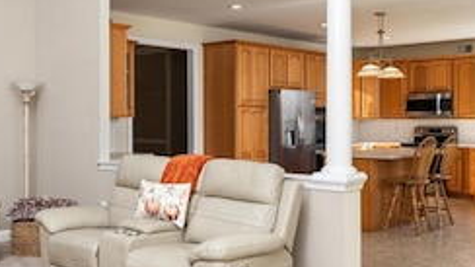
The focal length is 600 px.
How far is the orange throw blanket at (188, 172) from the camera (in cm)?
453.9
